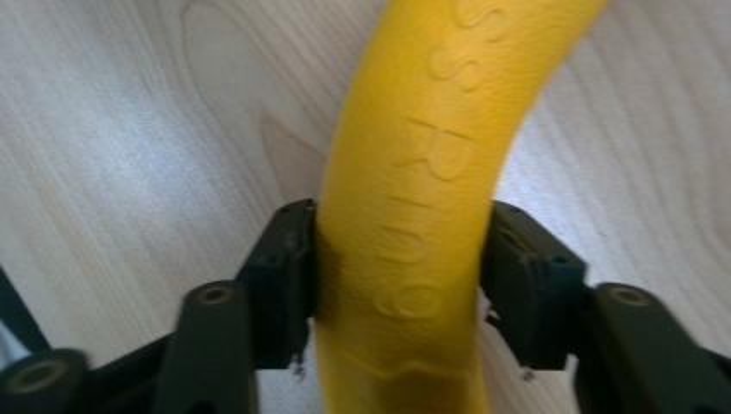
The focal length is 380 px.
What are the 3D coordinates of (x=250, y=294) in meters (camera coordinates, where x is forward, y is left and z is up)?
(0.068, 0.021, -0.016)

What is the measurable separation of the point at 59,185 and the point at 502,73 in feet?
0.448

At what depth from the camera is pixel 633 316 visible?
6.0 cm

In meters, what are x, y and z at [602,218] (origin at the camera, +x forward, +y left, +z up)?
(0.112, -0.071, -0.004)

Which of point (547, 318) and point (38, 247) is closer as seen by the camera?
point (547, 318)

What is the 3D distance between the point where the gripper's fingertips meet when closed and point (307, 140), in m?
0.038

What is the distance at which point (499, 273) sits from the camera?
0.261 ft

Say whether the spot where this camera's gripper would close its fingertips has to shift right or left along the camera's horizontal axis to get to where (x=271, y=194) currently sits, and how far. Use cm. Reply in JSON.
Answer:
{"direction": "left", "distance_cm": 3.8}

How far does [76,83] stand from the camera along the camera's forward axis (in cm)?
11.8

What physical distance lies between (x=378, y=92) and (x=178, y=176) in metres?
0.081

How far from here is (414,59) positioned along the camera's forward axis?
2.53 inches

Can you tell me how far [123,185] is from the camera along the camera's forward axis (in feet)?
0.393

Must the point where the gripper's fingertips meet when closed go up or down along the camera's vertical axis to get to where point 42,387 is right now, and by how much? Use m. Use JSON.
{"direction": "down", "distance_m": 0.017}

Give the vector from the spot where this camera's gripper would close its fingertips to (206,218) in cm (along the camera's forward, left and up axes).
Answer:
(0.7, 5.9, 0.3)

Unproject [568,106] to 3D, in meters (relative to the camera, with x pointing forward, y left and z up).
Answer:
(0.110, -0.060, 0.030)

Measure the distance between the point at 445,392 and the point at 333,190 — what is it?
4.4 centimetres

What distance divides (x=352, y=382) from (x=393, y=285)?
0.022 meters

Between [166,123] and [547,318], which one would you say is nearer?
[547,318]

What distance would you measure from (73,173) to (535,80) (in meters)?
0.137

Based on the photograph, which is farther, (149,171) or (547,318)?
(149,171)

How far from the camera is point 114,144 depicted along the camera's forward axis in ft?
0.390

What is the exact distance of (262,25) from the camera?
0.113 metres

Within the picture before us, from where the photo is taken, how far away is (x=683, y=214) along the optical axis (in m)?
0.111

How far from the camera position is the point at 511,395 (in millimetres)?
119
